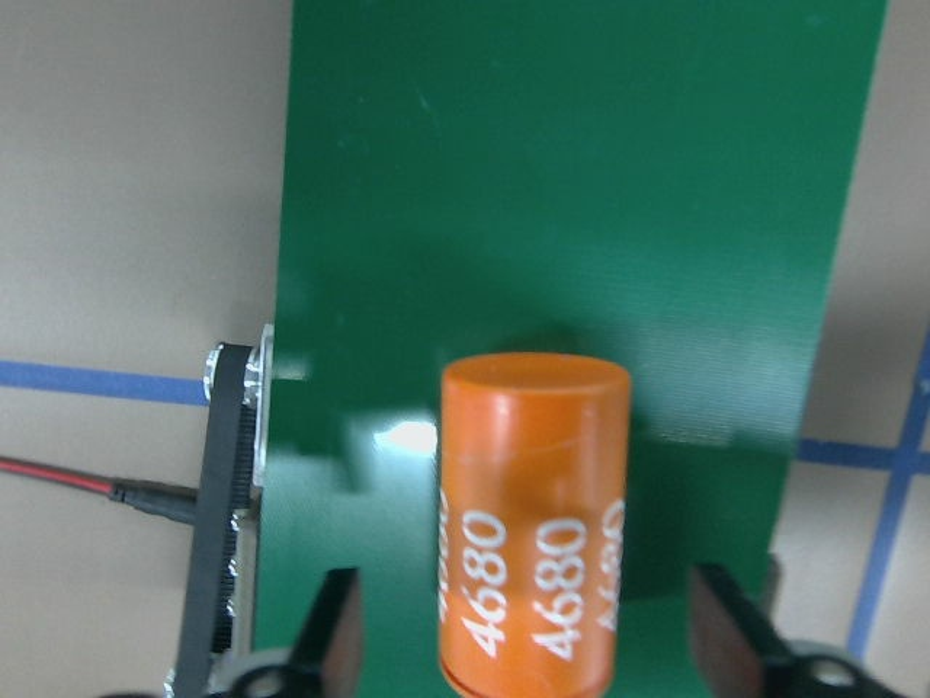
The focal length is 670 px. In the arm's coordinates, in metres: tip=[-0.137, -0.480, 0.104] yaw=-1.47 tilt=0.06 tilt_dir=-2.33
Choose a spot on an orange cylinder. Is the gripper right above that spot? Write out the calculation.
Orange cylinder: at (534, 422)
Spot straight below the gripper: (521, 593)
Error right in the picture ≈ 0.002 m
Error up in the picture ≈ 0.044 m
Picture right, in the arm's axes = (cos(yaw), sin(yaw)) = (cos(-1.47), sin(-1.47)) = (0.101, -0.995)
Picture up, in the arm's axes = (-sin(yaw), cos(yaw)) = (0.995, 0.101)
Move = error right × picture right + error up × picture up = 0.002 × (0.101, -0.995) + 0.044 × (0.995, 0.101) = (0.044, 0.002) m
New position = tip + move = (-0.137, -0.480) + (0.044, 0.002) = (-0.093, -0.478) m
Distance to move = √(0.044² + 0.002²) = 0.044 m
Lined up (within 0.02 m)? 0.044 ≥ 0.02, so no
